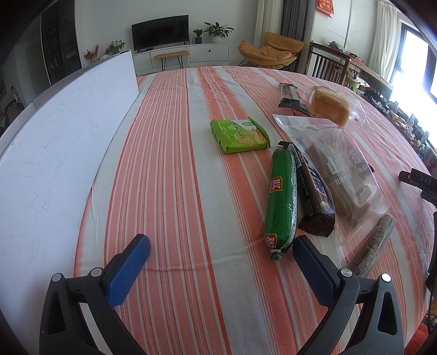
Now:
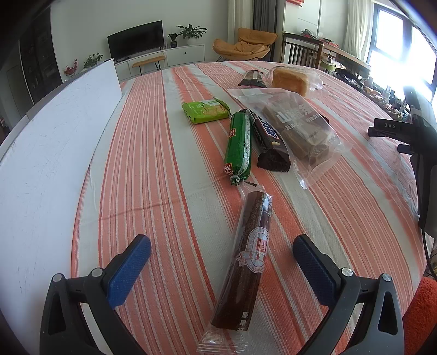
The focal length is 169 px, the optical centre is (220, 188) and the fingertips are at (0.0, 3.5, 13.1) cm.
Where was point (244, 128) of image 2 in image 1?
[292, 180]
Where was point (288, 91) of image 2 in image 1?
[336, 126]
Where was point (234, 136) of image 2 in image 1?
[280, 190]
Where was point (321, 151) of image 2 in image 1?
[363, 213]
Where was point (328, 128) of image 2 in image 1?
[373, 182]
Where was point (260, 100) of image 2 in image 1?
[309, 136]
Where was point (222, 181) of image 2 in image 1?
[258, 248]
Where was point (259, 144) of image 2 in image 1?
[303, 200]
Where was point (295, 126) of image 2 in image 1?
[344, 179]
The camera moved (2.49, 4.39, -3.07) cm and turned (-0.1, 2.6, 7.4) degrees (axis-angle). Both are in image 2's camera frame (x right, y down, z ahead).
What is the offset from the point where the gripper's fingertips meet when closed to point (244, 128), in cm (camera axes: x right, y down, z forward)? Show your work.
Same point in image 1: (292, 180)
Lens distortion: small
Corrected for the turn = (292, 180) rotated by (0.1, -2.6, -7.4) degrees = (282, 171)
Disparity in y = 171 - 128 = 43 px
Pixels from centre = 171 - 188 = -17 px
Depth = (focal length × move down - pixels from centre × move ahead) / disparity = (169 × 4.39 - (-17) × (-3.07)) / 43 = (741.91 - 52.19) / 43 = 689.72 / 43 = 16.0 cm
Right of the camera ≈ 2.3 cm
Down from the camera ≈ -5.9 cm
From the fingertips = (right, down, depth) - fingertips = (2.3, -5.9, 16.0) - (0.0, 3.5, 13.1) = (2.3, -9.4, 2.9) cm
Between the fingers? no
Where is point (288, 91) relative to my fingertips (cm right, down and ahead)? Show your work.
Same point in image 1: (336, 126)
Lens distortion: too large to triangulate
Depth ≈ 18.6 cm
Right of the camera ≈ 9.1 cm
Down from the camera ≈ -12.9 cm
From the fingertips = (right, down, depth) - fingertips = (9.1, -12.9, 18.6) - (0.0, 3.5, 13.1) = (9.1, -16.4, 5.5) cm
Between the fingers? no
